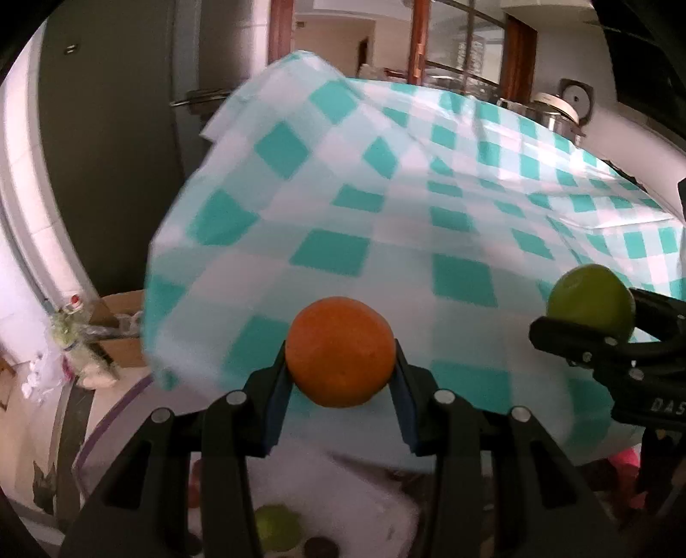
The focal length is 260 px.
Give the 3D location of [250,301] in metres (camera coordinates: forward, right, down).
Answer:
(0.172, -0.062, 0.012)

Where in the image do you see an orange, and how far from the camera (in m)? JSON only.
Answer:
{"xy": [340, 351], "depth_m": 0.093}

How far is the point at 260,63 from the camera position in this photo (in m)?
0.885

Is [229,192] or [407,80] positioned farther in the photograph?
[407,80]

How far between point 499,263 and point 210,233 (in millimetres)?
280

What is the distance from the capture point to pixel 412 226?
26.3 cm

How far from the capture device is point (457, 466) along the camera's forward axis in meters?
0.050

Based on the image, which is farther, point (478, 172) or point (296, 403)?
point (478, 172)

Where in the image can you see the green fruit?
[590,301]

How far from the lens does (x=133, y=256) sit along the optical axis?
673 millimetres

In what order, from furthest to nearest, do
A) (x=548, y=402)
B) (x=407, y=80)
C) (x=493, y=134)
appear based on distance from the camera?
1. (x=407, y=80)
2. (x=493, y=134)
3. (x=548, y=402)

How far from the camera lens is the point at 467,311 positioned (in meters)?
0.177

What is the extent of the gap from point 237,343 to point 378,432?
94mm

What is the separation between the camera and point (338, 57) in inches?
120.25

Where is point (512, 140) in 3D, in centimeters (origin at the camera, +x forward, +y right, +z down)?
(44.6, 38.9, -32.6)

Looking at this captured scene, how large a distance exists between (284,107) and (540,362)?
0.355 meters

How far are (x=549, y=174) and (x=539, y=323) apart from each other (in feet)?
1.899

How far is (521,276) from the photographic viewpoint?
21.4 cm

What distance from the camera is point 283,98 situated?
254mm

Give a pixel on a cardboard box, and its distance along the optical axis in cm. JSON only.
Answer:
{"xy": [116, 331], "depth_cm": 67.2}

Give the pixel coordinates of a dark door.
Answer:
(107, 150)
